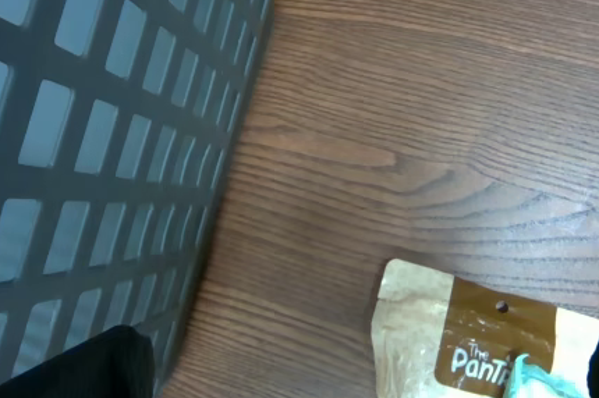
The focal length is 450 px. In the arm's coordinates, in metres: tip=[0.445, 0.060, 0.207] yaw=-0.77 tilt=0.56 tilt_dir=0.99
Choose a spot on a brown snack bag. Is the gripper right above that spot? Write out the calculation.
Brown snack bag: pixel (454, 327)
Spot straight below the gripper: (398, 276)
Offset right in the image ≈ 0.034 m
Offset up in the image ≈ -0.030 m
Image right, in the arm's axes = (cos(yaw), sin(yaw)) = (cos(-0.77), sin(-0.77)) = (0.718, -0.696)
Image up, in the arm's axes = (-sin(yaw), cos(yaw)) = (0.696, 0.718)
Move = offset right * image right + offset up * image up = 0.034 * (0.718, -0.696) + (-0.030) * (0.696, 0.718) = (0.004, -0.045) m
Goal = tip + move = (0.445, 0.060) + (0.004, -0.045) = (0.449, 0.015) m
Length of the move = sqrt(0.004^2 + (-0.045)^2) = 0.045 m
Lined up (within 0.02 m)? 0.045 >= 0.02, so no
